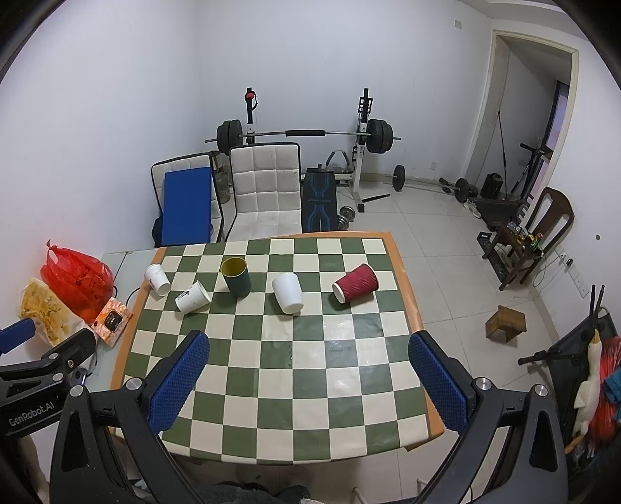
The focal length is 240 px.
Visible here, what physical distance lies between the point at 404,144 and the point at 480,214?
4.073ft

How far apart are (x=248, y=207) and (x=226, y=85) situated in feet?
4.669

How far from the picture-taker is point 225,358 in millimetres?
543

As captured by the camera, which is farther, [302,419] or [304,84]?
[304,84]

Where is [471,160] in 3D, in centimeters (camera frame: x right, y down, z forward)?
(211.7, -133.9, 235.8)

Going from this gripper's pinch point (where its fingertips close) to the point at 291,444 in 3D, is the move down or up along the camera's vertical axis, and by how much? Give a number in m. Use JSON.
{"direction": "down", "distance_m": 0.359}

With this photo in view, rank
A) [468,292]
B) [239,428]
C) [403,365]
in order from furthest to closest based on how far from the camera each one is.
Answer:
[468,292]
[403,365]
[239,428]

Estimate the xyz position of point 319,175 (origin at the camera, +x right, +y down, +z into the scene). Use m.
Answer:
(0.109, -0.865, 2.232)

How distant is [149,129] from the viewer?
40.33 inches

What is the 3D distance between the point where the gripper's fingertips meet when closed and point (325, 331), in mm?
498

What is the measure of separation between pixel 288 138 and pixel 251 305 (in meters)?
2.049

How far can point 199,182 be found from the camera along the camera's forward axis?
3.933ft

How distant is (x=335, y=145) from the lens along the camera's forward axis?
2300mm

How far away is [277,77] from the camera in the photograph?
170.5 cm

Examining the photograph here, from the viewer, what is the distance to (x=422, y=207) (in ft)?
7.763

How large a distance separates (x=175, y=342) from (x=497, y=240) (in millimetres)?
2433

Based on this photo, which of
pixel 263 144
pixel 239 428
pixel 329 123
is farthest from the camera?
pixel 329 123

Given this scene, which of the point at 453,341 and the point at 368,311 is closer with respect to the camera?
the point at 368,311

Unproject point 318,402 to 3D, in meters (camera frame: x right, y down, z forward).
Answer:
(0.023, 0.318, 0.480)

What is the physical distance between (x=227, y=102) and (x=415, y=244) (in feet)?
7.285

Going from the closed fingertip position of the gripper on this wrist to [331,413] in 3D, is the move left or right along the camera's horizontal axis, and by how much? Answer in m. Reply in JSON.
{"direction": "right", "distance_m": 0.051}

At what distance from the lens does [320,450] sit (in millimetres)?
401

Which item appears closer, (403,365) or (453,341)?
(403,365)

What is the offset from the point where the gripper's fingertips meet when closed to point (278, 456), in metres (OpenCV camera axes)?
(-0.065, 0.382, 0.260)

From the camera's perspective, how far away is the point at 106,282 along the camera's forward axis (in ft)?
2.015

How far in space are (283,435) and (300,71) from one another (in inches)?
98.26

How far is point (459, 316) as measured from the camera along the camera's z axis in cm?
145.3
